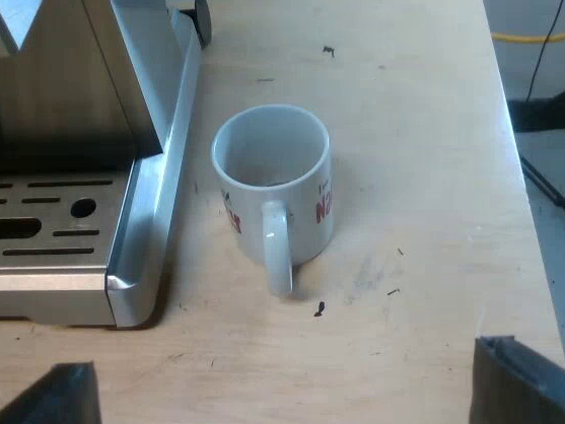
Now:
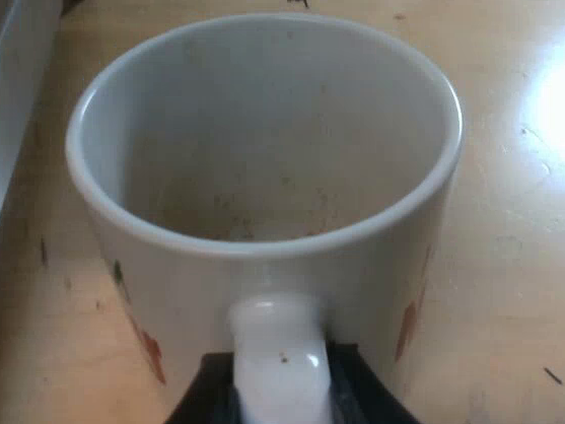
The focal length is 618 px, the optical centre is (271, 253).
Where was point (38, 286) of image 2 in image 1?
[194, 202]
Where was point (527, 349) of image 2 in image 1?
[394, 241]
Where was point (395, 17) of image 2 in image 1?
[379, 67]
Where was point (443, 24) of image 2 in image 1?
[408, 72]
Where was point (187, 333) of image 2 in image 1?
[255, 218]
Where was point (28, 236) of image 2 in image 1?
[189, 179]
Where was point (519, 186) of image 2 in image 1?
[416, 170]
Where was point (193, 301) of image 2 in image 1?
[257, 208]
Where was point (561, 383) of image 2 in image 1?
[403, 255]
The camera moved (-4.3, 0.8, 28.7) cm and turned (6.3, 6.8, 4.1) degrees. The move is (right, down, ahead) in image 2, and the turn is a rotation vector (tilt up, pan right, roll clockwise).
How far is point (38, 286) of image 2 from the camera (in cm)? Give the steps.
Same point in image 1: (194, 202)
Lens distortion: small
Corrected for the turn = (194, 202) rotated by (-6.3, -6.8, -4.1) degrees = (117, 278)
Parallax in x = 117 - 38 = 79 px
Pixels from centre = 117 - 271 = -154 px
Depth = (focal length × move right - pixels from centre × move ahead) / parallax = (618 × (-4.3) - (-154) × 28.7) / 79 = (-2657.4 - (-4419.8)) / 79 = 1762.4 / 79 = 22.3 cm
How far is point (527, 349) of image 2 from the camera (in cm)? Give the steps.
Same point in image 1: (394, 241)
Lens distortion: small
Corrected for the turn = (394, 241) rotated by (-6.3, -6.8, -4.1) degrees = (321, 303)
Parallax in x = 321 - 527 = -206 px
Pixels from centre = 321 - 271 = 50 px
Depth = (focal length × move right - pixels from centre × move ahead) / parallax = (618 × (-4.3) - 50 × 28.7) / (-206) = (-2657.4 - 1435) / (-206) = -4092.4 / (-206) = 19.9 cm
